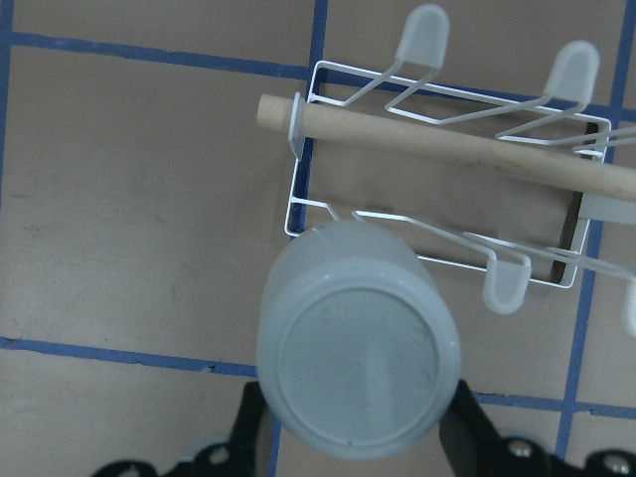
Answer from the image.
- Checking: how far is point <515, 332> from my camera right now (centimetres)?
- 37.1 centimetres
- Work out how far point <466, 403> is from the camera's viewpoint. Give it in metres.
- 0.134 metres
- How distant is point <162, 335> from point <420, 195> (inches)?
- 9.2 inches
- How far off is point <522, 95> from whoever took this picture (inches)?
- 13.9 inches
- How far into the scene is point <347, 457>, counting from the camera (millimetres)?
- 136 millimetres
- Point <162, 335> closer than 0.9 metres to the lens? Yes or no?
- yes
